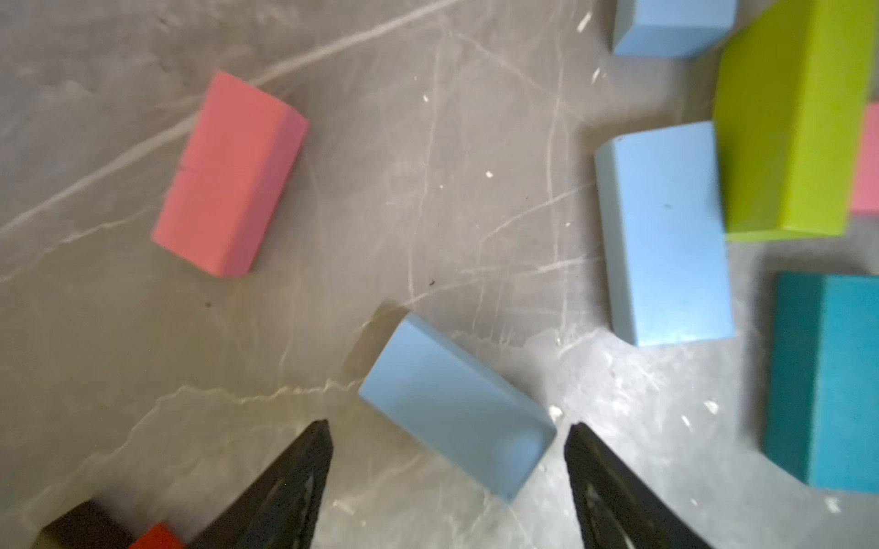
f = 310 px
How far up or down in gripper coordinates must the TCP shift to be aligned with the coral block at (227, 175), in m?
0.067 meters up
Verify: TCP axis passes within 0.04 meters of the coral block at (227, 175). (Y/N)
N
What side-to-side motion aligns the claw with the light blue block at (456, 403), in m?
0.004 meters to the right
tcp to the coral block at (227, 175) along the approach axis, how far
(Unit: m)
Around 0.040 meters
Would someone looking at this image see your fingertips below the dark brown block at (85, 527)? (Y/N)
N
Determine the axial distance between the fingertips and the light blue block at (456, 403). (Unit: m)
Around 0.005 meters
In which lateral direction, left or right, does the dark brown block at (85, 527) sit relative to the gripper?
Left
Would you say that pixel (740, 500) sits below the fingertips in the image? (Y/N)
Y
